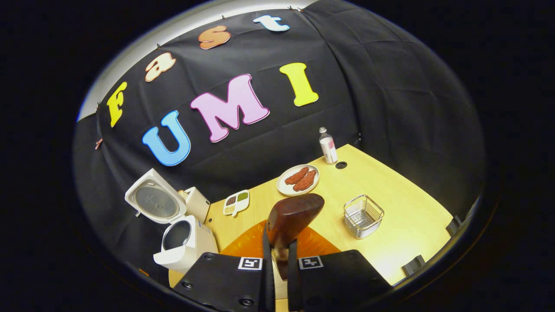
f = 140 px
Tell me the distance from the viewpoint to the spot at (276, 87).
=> about 66cm
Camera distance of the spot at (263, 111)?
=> about 69cm
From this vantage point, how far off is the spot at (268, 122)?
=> about 72cm
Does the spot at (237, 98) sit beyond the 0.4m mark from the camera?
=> yes
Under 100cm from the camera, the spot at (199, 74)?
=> yes
